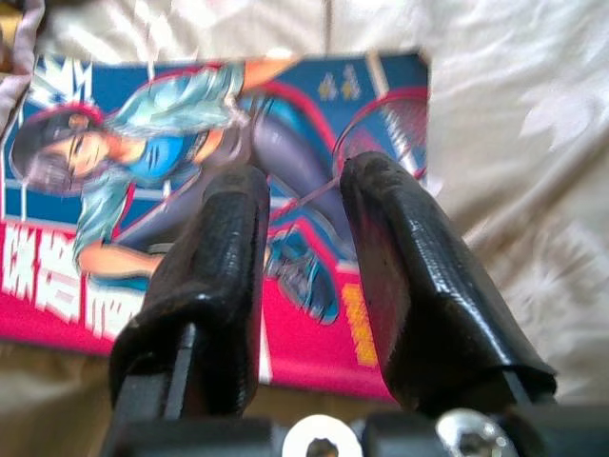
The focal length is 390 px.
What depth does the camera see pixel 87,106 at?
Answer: 8.0 inches.
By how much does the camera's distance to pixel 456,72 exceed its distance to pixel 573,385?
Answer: 2.3 inches.
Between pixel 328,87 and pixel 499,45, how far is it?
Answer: 3.8 inches.
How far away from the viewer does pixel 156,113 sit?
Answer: 7.7 inches.
